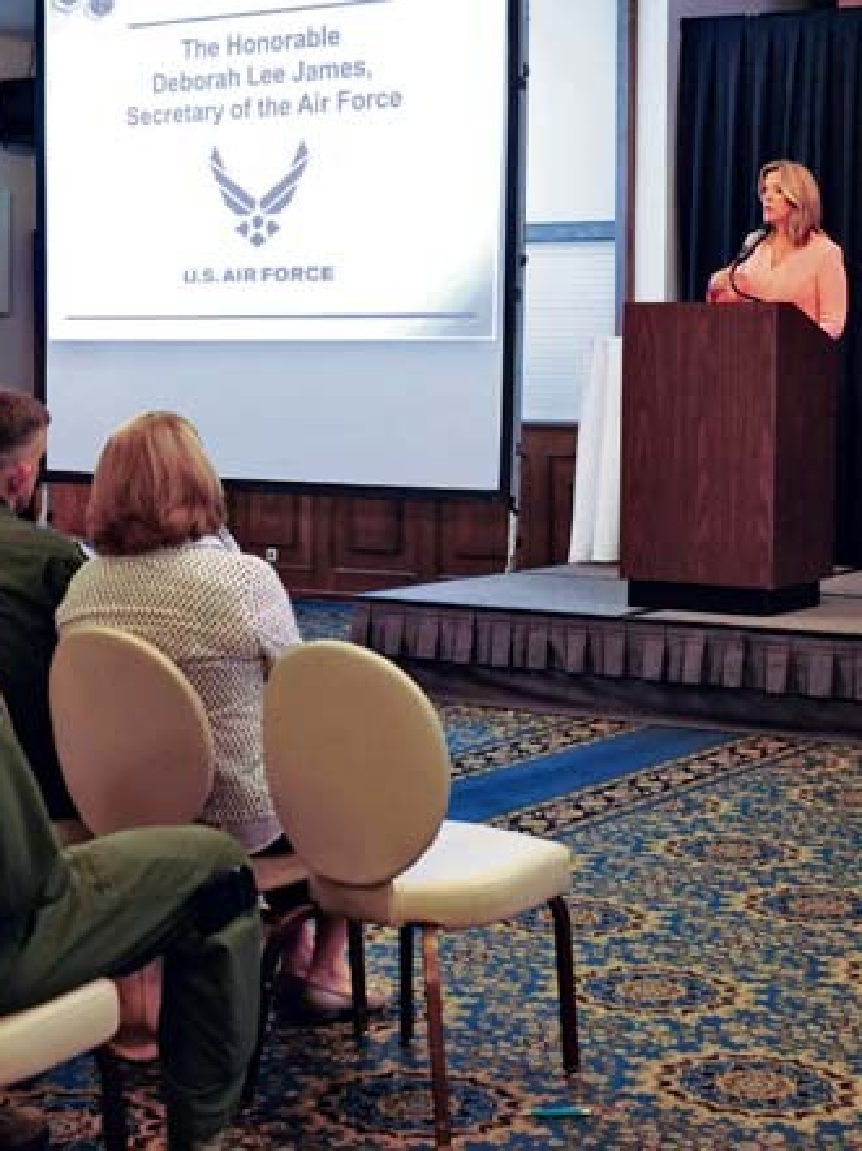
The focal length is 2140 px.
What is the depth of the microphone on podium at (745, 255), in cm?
691.6
